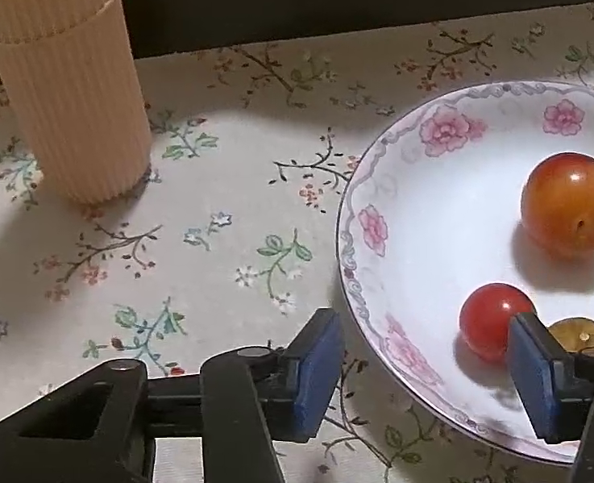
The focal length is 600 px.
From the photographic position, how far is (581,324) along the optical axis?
7.56 inches

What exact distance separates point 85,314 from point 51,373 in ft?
0.099

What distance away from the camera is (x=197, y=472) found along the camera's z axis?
20.1cm

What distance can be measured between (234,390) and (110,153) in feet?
0.632

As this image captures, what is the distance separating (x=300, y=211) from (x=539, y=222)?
0.106 meters

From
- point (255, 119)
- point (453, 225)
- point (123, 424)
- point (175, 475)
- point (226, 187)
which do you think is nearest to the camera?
point (123, 424)

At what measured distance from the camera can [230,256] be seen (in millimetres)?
259

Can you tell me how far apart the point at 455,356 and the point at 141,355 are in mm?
121

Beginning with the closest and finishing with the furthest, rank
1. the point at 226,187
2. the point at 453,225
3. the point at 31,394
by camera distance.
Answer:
the point at 31,394 < the point at 453,225 < the point at 226,187

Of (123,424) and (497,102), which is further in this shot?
(497,102)

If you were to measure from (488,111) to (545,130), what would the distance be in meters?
0.030

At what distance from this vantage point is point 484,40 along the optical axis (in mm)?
328

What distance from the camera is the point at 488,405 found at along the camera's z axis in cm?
19.3

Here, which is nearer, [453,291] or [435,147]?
[453,291]

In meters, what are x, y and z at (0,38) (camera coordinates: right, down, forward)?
(-0.118, -0.073, 0.203)

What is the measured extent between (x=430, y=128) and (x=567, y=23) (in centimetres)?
14.7

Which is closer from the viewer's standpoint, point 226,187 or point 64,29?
point 64,29

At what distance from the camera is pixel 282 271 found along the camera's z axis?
253 millimetres

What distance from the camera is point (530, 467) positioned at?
0.627ft

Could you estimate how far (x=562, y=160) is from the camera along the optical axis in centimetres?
22.1

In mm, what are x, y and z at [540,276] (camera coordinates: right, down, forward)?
(99, 16, 233)

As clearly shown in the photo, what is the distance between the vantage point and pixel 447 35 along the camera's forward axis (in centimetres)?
32.7

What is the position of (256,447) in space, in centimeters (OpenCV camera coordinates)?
(-0.6, 2.7, 7.8)
